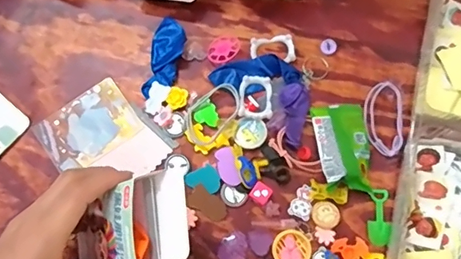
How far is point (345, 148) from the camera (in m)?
0.42
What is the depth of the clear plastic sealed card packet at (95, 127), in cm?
44.7
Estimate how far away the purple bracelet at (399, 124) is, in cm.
43.9
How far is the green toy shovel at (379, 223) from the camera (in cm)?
41.9
